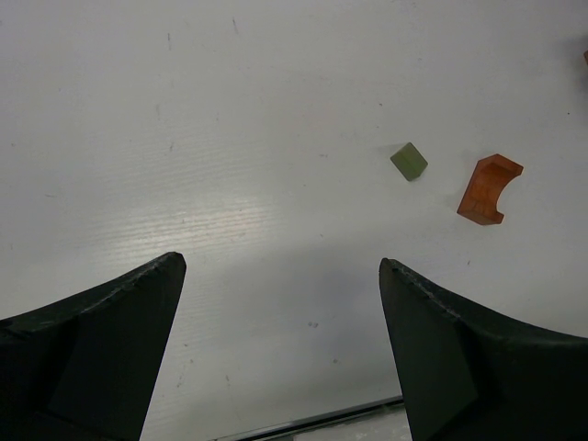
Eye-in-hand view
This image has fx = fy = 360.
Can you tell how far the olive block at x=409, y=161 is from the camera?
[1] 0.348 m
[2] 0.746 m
1
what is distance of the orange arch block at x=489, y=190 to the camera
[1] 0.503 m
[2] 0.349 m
2
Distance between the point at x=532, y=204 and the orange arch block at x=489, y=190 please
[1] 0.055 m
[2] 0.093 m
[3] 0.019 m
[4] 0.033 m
1
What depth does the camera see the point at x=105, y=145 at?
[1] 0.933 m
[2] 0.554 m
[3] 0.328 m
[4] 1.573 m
3
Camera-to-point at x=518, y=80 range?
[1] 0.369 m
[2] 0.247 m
1
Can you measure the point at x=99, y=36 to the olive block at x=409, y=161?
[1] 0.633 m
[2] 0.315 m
2
